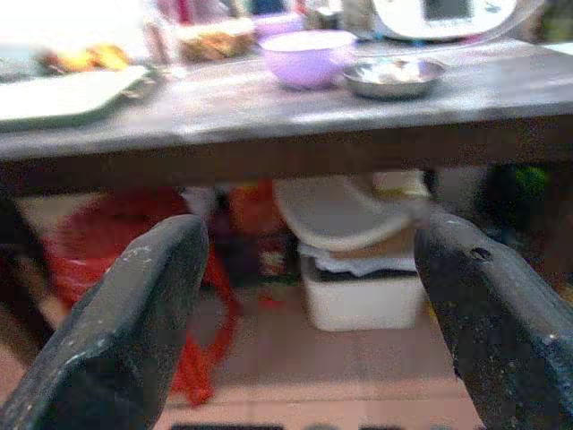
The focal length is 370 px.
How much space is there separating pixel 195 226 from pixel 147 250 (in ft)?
0.07

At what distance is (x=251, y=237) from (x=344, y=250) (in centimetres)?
31.3

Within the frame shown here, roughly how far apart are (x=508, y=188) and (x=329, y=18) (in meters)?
0.62

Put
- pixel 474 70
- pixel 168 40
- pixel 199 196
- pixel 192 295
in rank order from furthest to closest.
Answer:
pixel 199 196
pixel 168 40
pixel 474 70
pixel 192 295

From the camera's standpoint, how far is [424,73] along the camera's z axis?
49.4cm

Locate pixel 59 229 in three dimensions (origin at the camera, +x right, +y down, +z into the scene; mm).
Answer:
(-485, 32, 754)

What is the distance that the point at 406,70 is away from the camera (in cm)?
50.4

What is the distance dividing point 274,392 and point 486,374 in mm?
903

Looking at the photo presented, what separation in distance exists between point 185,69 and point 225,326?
0.67 metres

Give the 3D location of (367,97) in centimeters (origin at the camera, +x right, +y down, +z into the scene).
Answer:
(10.0, -15.2, 46.8)

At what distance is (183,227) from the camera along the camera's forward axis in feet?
0.28

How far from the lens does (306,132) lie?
0.42m

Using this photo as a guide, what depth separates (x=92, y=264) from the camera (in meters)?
0.67

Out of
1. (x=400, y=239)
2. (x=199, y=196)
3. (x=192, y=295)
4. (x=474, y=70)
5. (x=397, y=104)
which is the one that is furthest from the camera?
(x=199, y=196)

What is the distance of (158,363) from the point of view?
0.07 metres

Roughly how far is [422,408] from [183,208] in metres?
0.71

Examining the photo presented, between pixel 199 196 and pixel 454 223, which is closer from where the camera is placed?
pixel 454 223

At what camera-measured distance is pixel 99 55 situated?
71.3cm

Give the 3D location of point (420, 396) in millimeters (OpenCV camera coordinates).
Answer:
(308, 431, 853)

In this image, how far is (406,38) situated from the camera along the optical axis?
0.74 metres

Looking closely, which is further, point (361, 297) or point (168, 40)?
point (361, 297)

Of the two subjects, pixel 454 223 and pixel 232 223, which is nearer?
pixel 454 223

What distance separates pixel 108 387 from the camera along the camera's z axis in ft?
0.19
